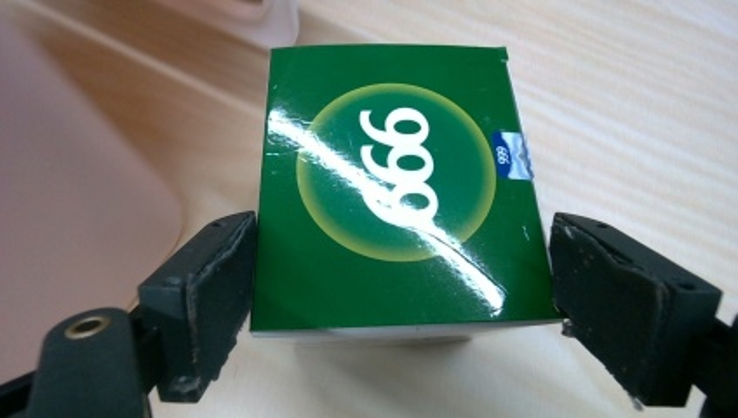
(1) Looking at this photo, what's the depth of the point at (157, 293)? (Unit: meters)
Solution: 0.062 metres, roughly.
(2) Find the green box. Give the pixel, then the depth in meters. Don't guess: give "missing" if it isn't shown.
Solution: (390, 201), 0.097 metres
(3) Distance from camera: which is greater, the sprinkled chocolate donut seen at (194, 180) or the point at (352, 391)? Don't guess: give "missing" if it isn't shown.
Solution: missing
